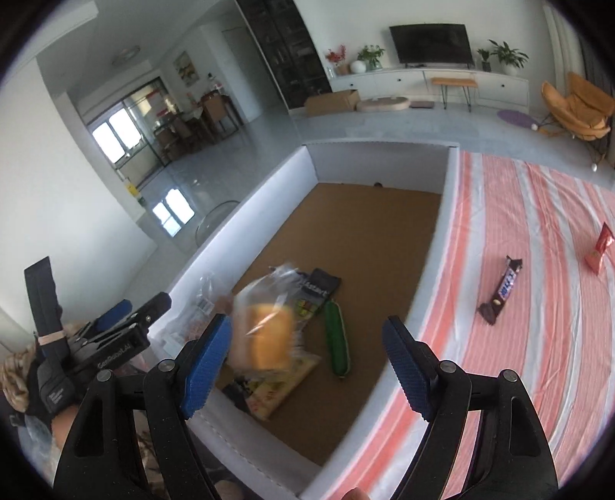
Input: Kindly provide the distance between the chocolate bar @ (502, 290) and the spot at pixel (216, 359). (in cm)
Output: 29.6 centimeters
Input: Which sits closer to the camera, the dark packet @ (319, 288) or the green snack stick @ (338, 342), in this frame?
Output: the green snack stick
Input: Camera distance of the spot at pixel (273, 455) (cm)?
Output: 18.9 centimeters
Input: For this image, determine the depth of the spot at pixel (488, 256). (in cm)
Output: 26.1 centimeters
